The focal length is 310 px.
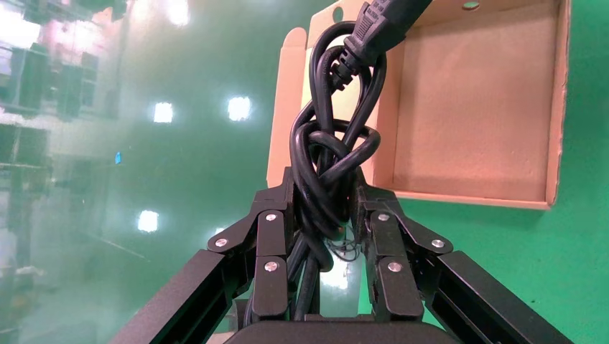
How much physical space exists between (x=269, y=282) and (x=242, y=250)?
24 mm

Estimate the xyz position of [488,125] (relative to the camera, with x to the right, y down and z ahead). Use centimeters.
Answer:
(21.4, -5.8, 36.2)

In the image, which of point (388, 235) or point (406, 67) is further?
point (406, 67)

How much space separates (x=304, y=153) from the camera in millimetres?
140

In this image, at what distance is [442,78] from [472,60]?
1.48 inches

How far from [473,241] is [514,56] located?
0.704ft

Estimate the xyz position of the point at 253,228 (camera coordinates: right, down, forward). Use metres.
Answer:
(-0.019, 0.020, 0.118)

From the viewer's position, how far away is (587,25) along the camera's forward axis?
324 mm

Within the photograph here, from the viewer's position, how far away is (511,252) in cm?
34.4

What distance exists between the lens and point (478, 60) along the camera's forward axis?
0.369 metres

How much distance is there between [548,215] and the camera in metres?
0.328

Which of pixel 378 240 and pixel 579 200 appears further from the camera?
pixel 579 200

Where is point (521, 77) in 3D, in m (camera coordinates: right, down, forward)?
(0.240, -0.110, 0.343)

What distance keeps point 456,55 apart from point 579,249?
0.251 metres

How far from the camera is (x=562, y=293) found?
1.045 ft

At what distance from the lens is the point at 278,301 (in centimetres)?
8.2

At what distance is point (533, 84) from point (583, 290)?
218mm

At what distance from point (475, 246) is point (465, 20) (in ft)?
0.896

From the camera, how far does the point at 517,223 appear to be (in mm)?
343

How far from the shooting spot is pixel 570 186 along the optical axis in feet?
1.055

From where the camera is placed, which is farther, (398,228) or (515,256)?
(515,256)
